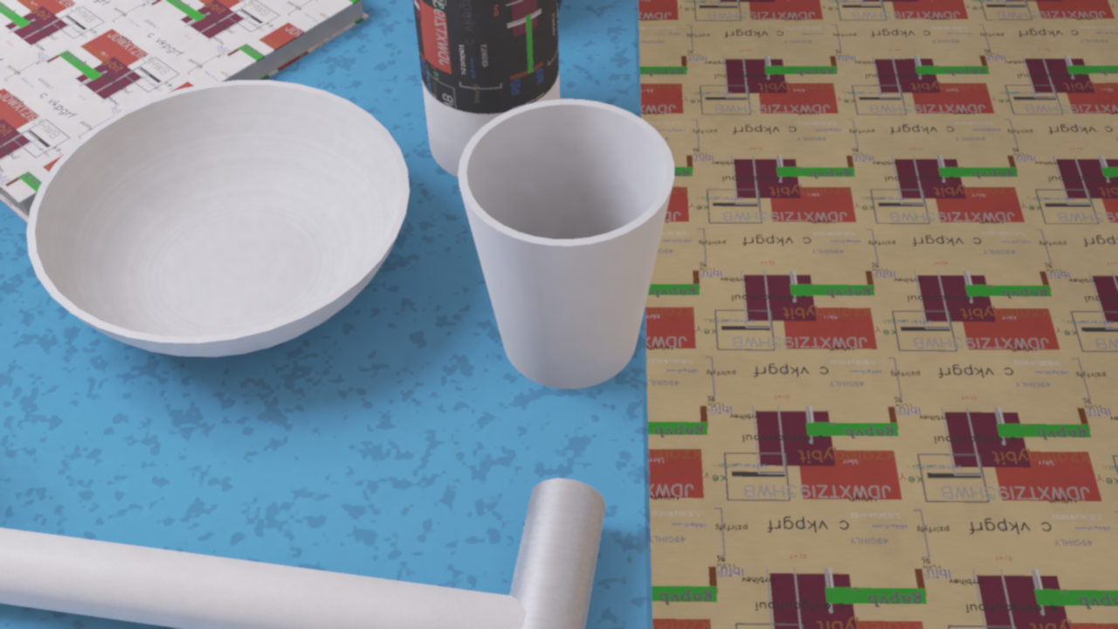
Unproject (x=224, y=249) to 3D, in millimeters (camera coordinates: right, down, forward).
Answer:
(-141, -27, 602)

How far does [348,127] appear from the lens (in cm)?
60.5

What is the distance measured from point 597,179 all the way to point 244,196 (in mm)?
170

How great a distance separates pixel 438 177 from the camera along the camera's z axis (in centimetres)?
63.4

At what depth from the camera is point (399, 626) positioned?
0.46 m

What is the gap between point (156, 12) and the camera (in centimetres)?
69.9

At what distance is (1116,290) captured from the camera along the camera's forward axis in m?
1.41

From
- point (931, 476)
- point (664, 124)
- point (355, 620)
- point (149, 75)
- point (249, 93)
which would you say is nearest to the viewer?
point (355, 620)

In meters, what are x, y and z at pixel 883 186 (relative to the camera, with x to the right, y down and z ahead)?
(0.346, -0.137, 1.519)

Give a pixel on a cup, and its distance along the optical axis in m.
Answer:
(567,194), 0.553 m

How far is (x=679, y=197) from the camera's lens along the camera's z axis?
1514mm

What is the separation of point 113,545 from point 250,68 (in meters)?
0.27

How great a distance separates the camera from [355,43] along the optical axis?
0.70 meters

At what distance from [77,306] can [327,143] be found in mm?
130

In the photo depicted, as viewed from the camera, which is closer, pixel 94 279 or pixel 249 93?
pixel 94 279

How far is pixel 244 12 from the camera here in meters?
0.70

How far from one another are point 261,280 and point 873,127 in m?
1.12

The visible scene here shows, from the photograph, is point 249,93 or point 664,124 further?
point 664,124
